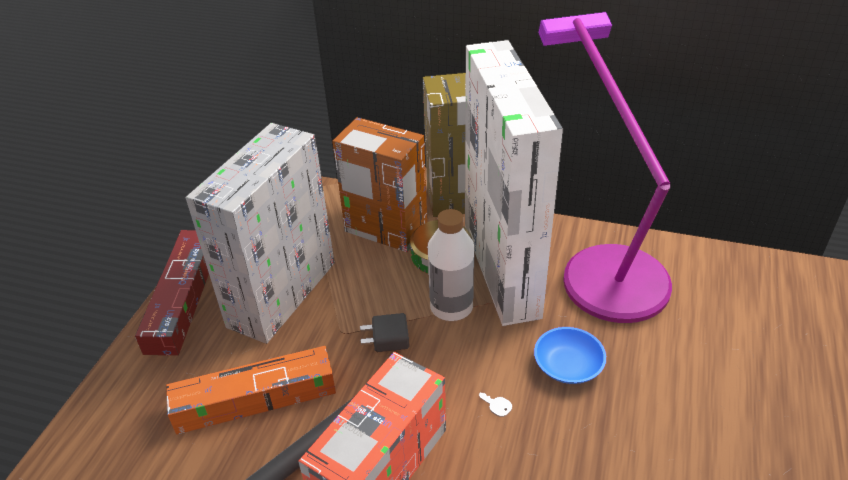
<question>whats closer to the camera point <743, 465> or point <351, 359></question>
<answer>point <743, 465></answer>
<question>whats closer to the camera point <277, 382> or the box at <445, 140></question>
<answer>point <277, 382></answer>
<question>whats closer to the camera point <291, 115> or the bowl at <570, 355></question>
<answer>the bowl at <570, 355></answer>
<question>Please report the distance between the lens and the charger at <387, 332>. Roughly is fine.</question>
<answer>92 cm</answer>
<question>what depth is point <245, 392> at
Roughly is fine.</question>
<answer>85 cm</answer>
